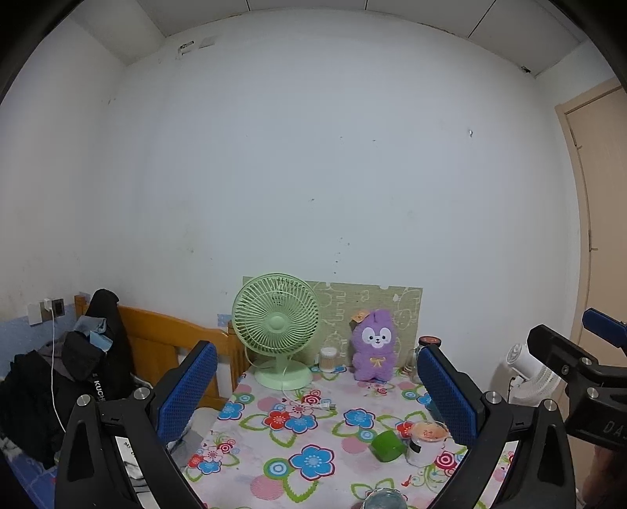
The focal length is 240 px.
Input: Depth reading at the spot at (218, 239)? Round it.
Output: Around 29 in.
Input: What's the spatial distance between the spot at (256, 165) and the spot at (407, 309)? Round it.
Output: The distance is about 27 in.
Input: What depth would a depth sensor at the camera report for the spot at (407, 309)? Round it.
Output: I'd say 30 in.
